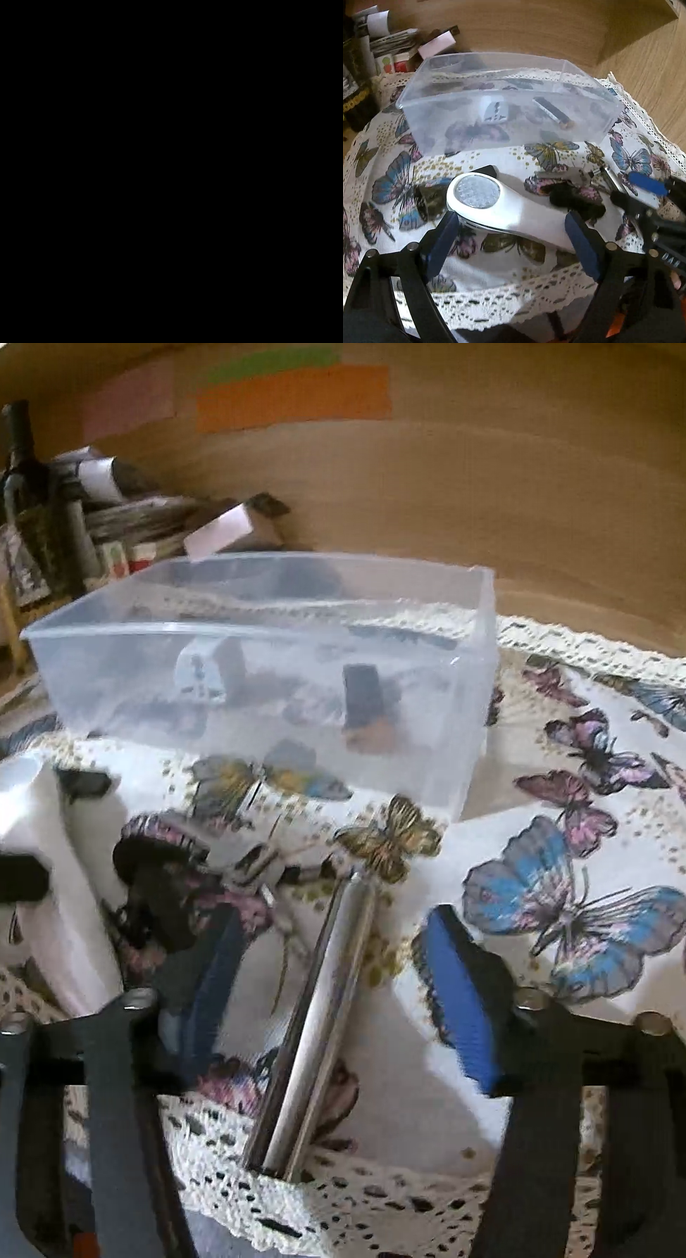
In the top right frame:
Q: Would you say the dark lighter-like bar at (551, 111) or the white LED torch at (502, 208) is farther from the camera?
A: The dark lighter-like bar.
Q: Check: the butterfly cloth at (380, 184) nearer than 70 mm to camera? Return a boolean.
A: False
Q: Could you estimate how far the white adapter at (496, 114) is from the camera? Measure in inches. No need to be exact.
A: About 6 in.
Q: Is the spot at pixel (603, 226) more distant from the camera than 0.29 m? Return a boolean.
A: False
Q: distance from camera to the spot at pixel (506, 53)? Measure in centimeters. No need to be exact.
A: About 22 cm.
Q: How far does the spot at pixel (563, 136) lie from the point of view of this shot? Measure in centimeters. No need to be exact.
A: About 20 cm.
